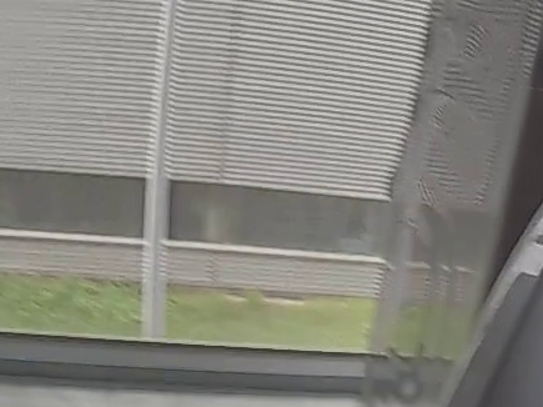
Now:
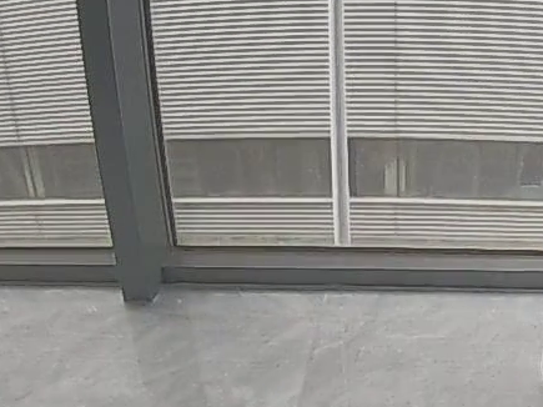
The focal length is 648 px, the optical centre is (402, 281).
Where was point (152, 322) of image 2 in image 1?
out of view
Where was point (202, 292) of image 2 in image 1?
out of view
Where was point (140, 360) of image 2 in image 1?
out of view
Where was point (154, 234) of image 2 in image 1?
out of view
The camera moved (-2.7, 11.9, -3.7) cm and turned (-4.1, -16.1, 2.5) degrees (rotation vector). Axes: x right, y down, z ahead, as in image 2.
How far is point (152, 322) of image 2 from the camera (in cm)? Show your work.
In image 1: out of view, so can't triangulate
Depth ≈ 123.8 cm
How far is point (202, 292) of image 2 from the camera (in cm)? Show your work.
In image 1: out of view, so can't triangulate
Depth ≈ 134.7 cm
